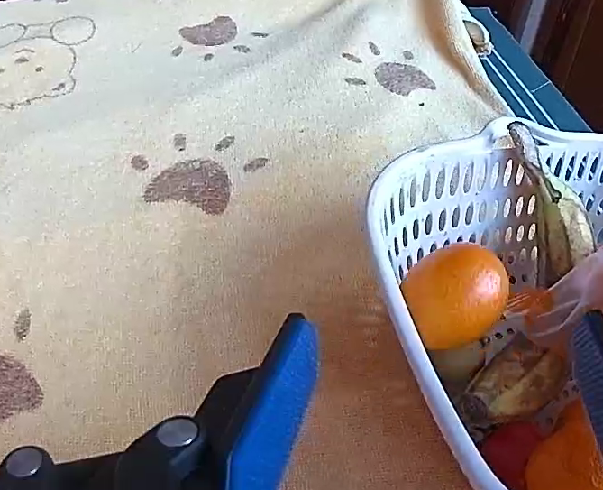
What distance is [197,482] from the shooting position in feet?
0.26

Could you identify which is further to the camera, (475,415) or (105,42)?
(105,42)

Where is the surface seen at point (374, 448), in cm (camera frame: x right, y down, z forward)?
(2.5, 8.0, 20.6)

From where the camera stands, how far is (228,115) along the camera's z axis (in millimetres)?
325

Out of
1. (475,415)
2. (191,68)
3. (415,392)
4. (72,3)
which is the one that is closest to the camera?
(475,415)

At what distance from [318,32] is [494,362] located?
289 mm

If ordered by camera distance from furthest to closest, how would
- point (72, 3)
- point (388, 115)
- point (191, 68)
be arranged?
point (72, 3)
point (191, 68)
point (388, 115)

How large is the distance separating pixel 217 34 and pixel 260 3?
0.168 feet

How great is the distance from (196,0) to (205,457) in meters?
0.41

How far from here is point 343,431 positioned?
0.21 m

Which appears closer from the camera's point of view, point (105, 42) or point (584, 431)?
point (584, 431)

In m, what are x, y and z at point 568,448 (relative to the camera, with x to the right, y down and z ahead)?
(0.077, 0.065, 0.148)

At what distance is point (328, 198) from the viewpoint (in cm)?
28.8

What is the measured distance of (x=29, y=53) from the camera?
359 millimetres

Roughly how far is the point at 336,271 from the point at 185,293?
0.07 meters

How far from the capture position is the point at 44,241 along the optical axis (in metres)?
0.26

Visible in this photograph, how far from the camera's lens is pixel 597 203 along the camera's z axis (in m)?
0.24

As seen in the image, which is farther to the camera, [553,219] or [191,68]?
[191,68]

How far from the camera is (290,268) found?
26.0cm

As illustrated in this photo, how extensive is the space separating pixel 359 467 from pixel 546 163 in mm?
156

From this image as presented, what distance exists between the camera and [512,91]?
1.295 feet

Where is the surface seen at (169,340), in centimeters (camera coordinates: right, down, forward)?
(-5.8, 4.1, 23.2)

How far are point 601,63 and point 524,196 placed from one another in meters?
1.41
